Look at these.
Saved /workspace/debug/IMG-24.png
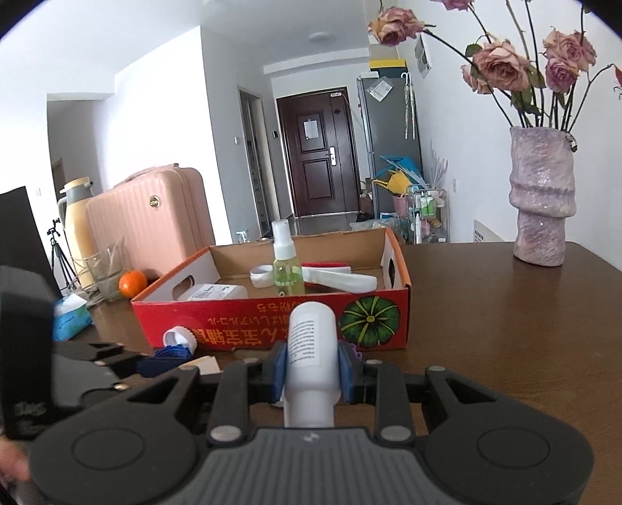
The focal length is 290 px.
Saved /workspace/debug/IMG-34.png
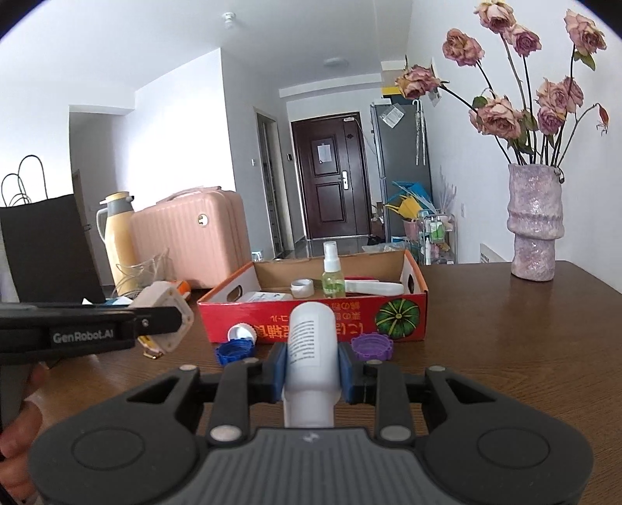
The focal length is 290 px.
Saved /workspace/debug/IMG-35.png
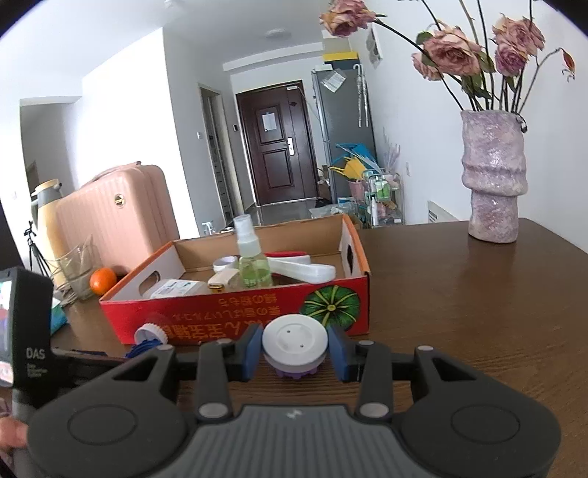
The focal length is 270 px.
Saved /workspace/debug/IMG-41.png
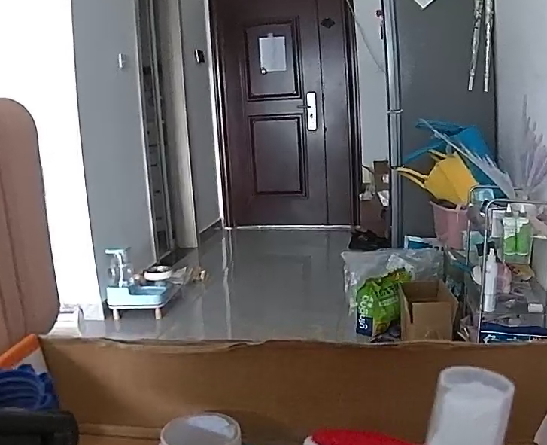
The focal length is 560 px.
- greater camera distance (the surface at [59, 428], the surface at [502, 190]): The surface at [502, 190].
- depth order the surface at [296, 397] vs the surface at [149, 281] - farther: The surface at [149, 281].
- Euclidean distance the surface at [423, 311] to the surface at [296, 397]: 185 cm.
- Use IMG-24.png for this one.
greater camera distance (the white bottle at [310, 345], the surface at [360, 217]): The surface at [360, 217].
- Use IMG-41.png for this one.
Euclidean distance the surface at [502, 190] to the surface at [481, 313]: 54 cm.
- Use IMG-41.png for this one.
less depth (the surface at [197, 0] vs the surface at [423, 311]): The surface at [423, 311].
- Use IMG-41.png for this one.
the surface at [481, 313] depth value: 183 cm.
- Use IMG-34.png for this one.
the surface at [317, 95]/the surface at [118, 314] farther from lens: The surface at [317, 95].
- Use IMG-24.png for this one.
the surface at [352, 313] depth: 27 cm.
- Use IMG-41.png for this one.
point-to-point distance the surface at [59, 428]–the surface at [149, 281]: 295 cm.
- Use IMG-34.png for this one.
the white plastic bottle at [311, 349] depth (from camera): 13 cm.
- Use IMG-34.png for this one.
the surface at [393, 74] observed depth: 298 cm.
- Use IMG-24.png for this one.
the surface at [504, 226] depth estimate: 98 cm.
